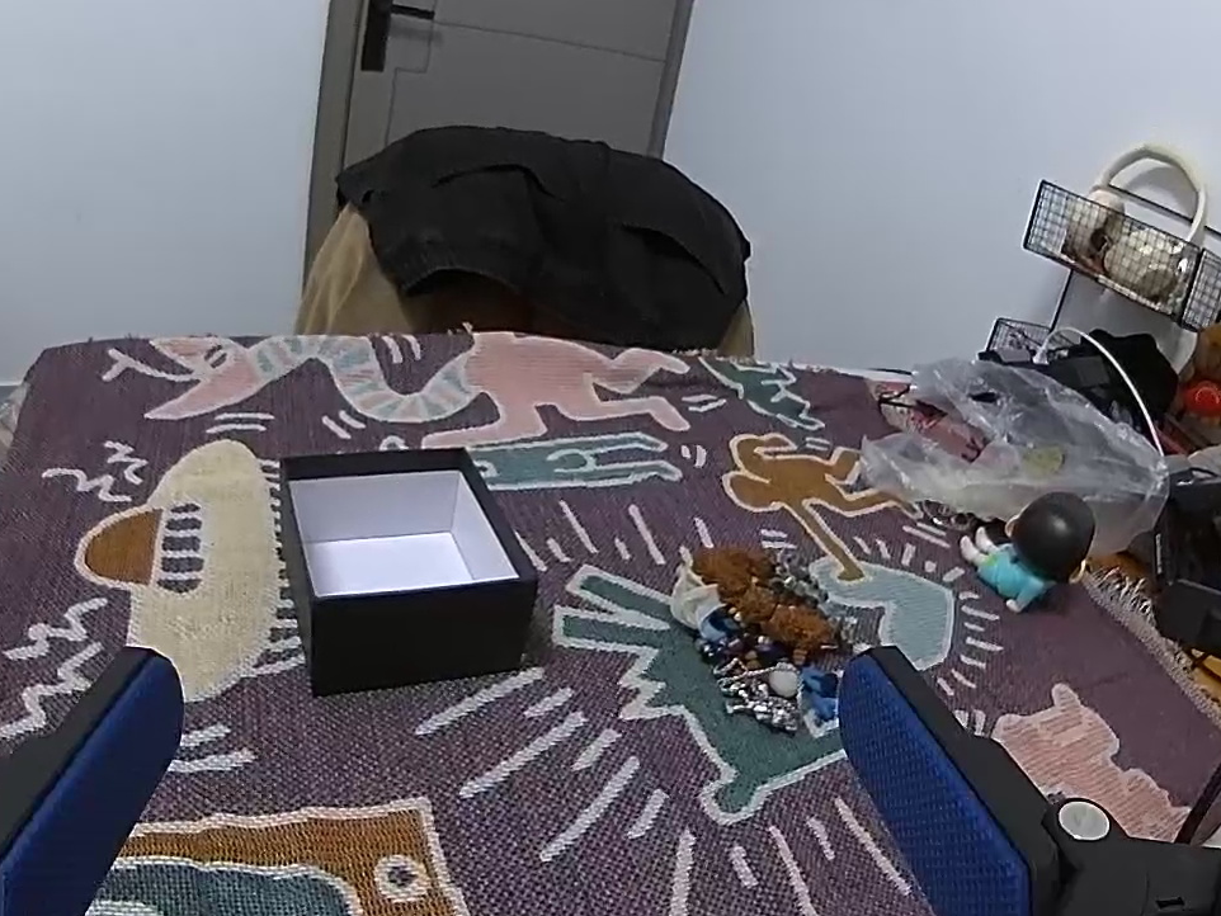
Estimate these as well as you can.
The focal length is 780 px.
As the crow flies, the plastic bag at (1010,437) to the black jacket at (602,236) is 50 centimetres.
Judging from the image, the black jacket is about 49 centimetres long.
